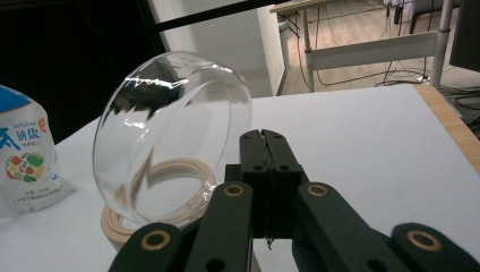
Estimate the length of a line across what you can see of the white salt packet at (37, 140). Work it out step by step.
Actual span ≈ 14.9 cm
Edge pixels: (37, 103), (37, 210)
Apparent span = 210 − 103 = 107 px
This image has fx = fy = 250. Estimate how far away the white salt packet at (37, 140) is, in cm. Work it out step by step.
Depth = focal length × actual span ÷ apparent span = 250 × 14.9 ÷ 107 = 34.8 cm
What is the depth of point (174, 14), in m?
1.535
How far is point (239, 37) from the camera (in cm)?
163.9
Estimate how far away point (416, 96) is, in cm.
37.9
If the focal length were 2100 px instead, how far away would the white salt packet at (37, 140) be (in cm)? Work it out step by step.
Depth = focal length × actual span ÷ apparent span = 2100 × 14.9 ÷ 107 = 292.4 cm
